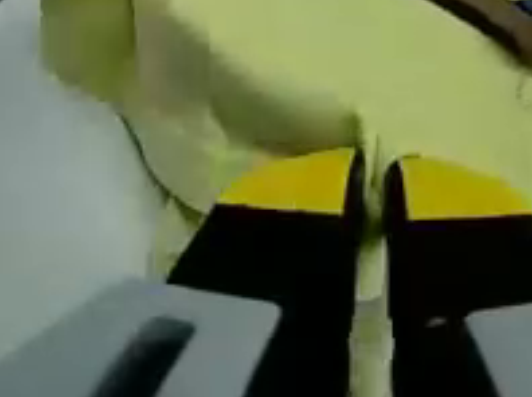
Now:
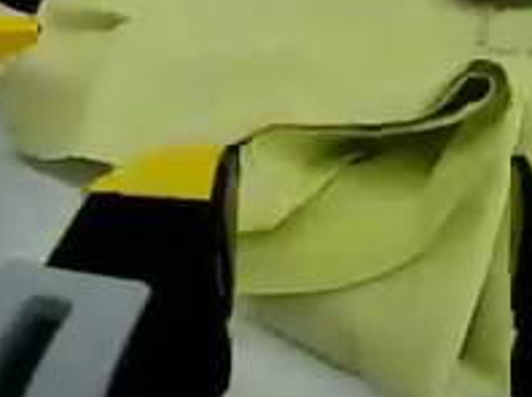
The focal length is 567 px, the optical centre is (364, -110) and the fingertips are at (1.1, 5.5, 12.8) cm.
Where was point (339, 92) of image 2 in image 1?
[387, 100]
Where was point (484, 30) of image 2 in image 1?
[520, 87]
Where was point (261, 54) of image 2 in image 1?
[327, 49]
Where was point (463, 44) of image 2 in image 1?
[499, 93]
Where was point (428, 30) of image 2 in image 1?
[472, 74]
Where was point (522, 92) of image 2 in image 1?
out of view
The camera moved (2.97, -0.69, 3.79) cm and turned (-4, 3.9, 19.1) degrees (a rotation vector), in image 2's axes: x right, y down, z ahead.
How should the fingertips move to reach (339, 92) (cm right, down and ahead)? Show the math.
In image 1: (387, 100)
Lens distortion: too large to triangulate
Depth by eye ~ 19.8 cm
Right of the camera ~ -0.9 cm
Down from the camera ~ 7.4 cm
Offset = (right, down, depth) - fingertips = (-0.9, 7.4, 19.8) - (1.1, 5.5, 12.8) = (-2.0, 1.9, 7.0) cm
Between the fingers? no
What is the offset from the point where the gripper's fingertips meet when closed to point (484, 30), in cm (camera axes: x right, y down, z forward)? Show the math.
In image 1: (520, 87)
Lens distortion: too large to triangulate
Depth by eye ~ 20.4 cm
Right of the camera ~ 4.5 cm
Down from the camera ~ 5.3 cm
Offset = (right, down, depth) - fingertips = (4.5, 5.3, 20.4) - (1.1, 5.5, 12.8) = (3.4, -0.2, 7.6) cm
Between the fingers? no
